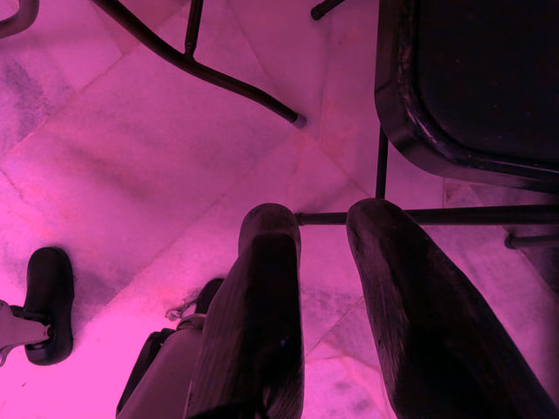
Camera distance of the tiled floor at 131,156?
25.8 inches.

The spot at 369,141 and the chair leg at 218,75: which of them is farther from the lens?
The spot at 369,141.

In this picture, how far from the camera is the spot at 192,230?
25.7 inches.

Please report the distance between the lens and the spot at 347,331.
26.3 inches.

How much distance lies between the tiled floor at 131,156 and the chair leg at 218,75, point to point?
9.3 inches.

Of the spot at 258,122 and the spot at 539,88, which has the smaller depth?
The spot at 539,88.

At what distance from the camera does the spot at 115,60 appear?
26.2 inches.

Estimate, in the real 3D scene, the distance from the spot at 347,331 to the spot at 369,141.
14.5 inches.

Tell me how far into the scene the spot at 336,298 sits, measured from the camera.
26.4 inches.

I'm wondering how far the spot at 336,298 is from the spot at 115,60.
24.3 inches.

